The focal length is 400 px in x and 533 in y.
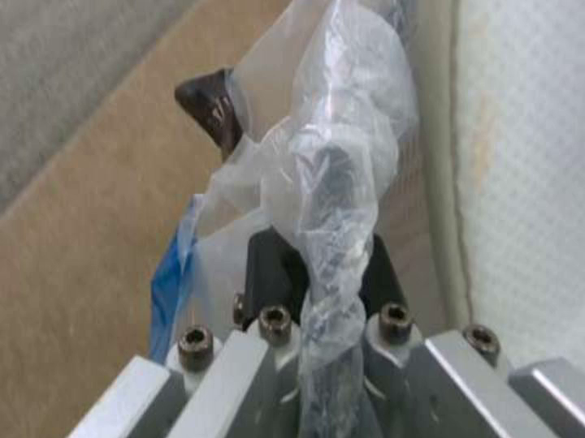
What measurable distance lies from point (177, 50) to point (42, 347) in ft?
1.546

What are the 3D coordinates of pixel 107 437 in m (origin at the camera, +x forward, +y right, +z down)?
(0.066, -0.032, 0.028)

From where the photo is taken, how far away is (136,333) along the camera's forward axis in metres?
0.457

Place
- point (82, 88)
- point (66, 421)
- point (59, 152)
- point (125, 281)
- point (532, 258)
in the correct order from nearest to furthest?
1. point (532, 258)
2. point (66, 421)
3. point (125, 281)
4. point (59, 152)
5. point (82, 88)

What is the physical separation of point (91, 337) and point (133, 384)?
0.421 m

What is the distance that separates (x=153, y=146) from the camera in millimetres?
603

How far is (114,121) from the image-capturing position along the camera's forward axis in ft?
1.992

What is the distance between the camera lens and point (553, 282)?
0.409 ft

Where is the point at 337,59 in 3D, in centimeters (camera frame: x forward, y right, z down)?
(11.5, 1.3, -3.4)

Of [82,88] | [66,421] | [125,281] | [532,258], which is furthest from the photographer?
[82,88]

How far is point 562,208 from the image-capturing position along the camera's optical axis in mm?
121

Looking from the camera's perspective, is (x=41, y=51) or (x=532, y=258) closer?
(x=532, y=258)

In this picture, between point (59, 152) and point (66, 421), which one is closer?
point (66, 421)

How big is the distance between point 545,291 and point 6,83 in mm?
723

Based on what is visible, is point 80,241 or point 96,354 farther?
point 80,241

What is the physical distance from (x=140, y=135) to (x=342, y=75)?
55.8 cm

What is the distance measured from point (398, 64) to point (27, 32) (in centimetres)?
75.9

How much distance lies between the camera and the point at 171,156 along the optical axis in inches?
23.79

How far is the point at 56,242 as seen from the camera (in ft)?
1.593

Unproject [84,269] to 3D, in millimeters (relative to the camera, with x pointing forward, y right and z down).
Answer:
(478, -256, 47)

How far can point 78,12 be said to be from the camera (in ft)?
2.375

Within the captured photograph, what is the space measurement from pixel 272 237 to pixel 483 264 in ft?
0.205

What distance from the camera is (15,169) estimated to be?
52.4 cm
